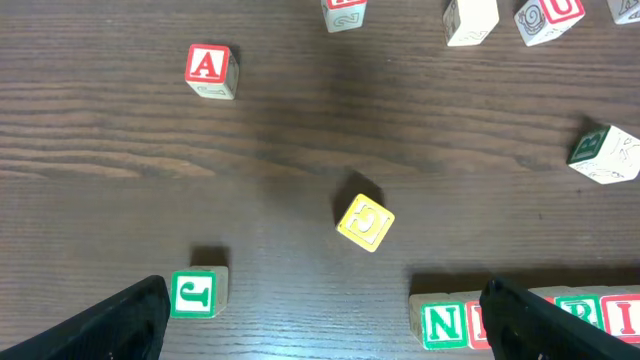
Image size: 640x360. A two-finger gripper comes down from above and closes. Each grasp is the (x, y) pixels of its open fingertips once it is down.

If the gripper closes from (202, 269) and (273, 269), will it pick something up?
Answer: No

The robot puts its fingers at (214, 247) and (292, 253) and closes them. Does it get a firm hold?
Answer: No

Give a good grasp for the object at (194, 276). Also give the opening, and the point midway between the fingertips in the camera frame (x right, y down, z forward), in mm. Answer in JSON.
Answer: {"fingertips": [[170, 287], [241, 287]], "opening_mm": 52, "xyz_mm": [-85, 79, 238]}

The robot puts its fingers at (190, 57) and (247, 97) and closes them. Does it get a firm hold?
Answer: Yes

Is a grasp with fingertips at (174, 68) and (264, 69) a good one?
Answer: Yes

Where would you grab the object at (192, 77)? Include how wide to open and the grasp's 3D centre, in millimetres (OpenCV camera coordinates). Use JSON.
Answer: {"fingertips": [[183, 60], [254, 93]], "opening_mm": 65, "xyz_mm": [-83, -84, 261]}

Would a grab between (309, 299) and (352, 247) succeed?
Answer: No

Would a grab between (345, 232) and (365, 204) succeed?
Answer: No

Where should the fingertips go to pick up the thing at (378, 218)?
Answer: [[332, 203], [391, 242]]

